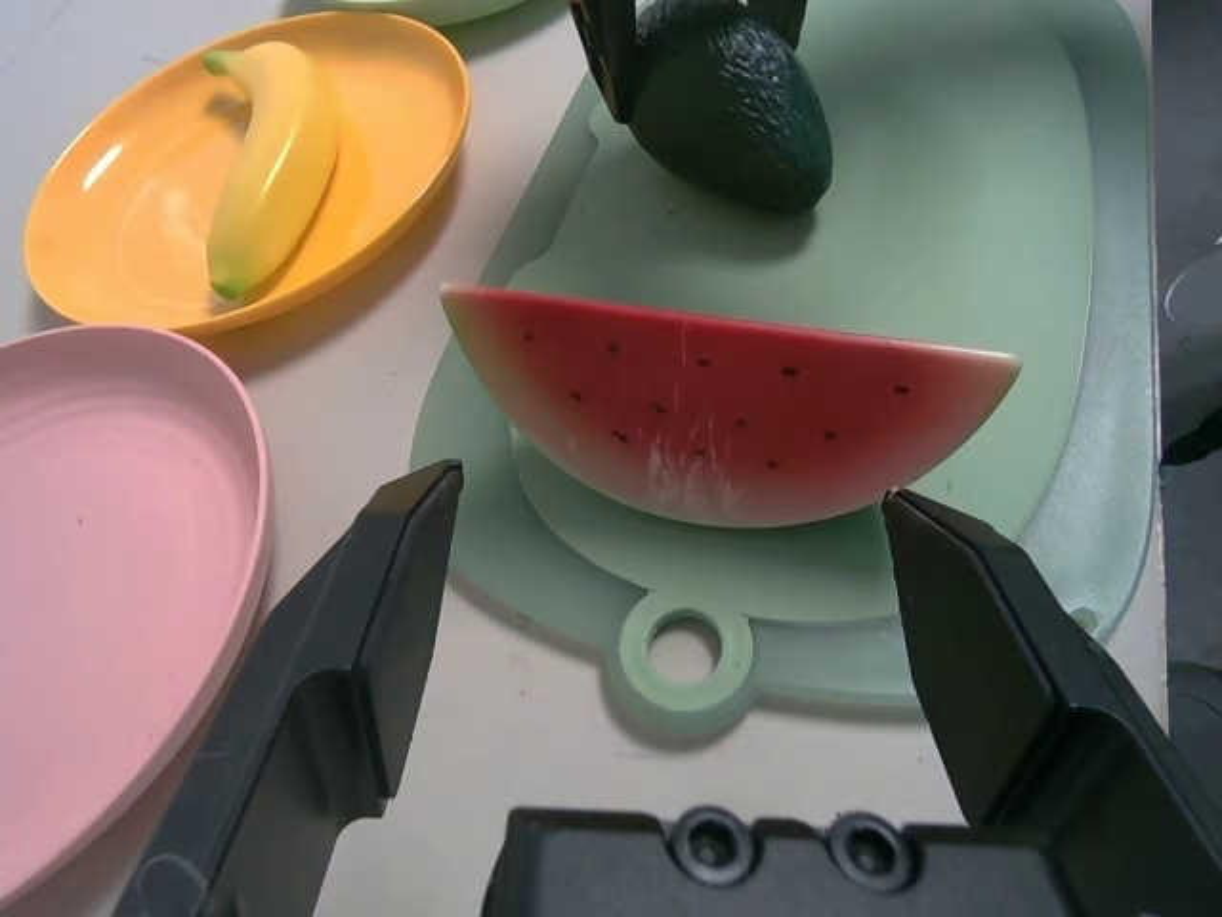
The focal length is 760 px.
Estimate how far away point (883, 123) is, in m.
0.288
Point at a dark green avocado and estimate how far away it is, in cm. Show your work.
Location: (728, 113)
Endpoints: (636, 99), (821, 110)
Span in the image = √((821 - 636)² + (110 - 99)²) = 185 px
Actual span ≈ 6.4 cm
Distance = focal length × actual span / span in the image = 760 × 6.4 / 185 = 26.3 cm
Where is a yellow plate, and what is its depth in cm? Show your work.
Location: (121, 214)
Endpoints: (41, 295), (459, 56)
Span in the image = √((459 - 41)² + (295 - 56)²) = 482 px
Actual span ≈ 20.4 cm
Distance = focal length × actual span / span in the image = 760 × 20.4 / 482 = 32.2 cm
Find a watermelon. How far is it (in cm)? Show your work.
Location: (697, 419)
Endpoints: (488, 392), (953, 450)
Span in the image = √((953 - 488)² + (450 - 392)²) = 469 px
Actual span ≈ 11.3 cm
Distance = focal length × actual span / span in the image = 760 × 11.3 / 469 = 18.3 cm
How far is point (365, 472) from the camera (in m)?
0.253
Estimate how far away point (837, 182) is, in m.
0.276
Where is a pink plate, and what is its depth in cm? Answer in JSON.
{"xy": [134, 457], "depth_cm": 26.9}
